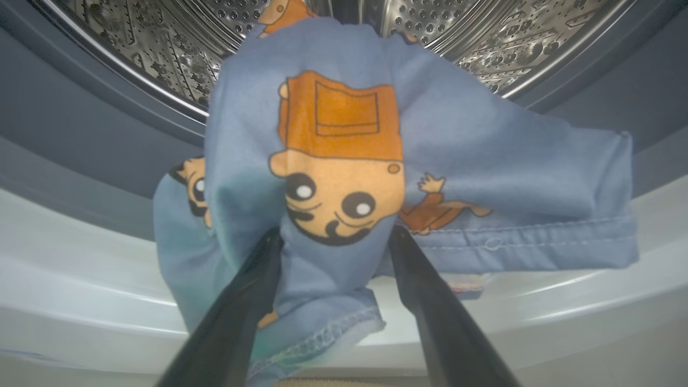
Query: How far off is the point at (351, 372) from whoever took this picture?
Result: It's 248 millimetres away.
